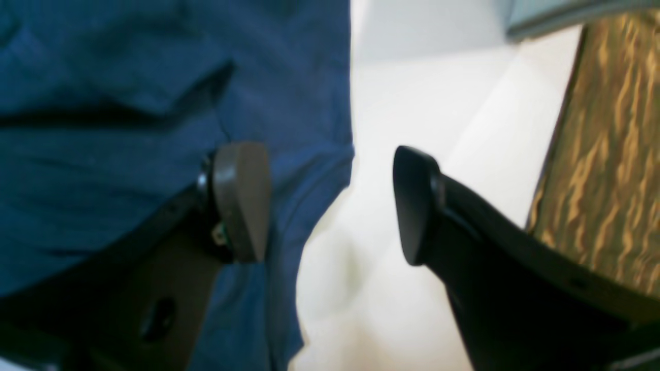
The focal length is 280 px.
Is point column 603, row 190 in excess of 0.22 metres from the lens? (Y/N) Y
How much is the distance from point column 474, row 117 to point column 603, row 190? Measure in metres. 0.222 metres
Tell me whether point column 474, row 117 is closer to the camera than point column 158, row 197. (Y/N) N
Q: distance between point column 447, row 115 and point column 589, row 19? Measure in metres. 0.116 metres
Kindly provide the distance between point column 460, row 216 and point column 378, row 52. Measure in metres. 0.171 metres
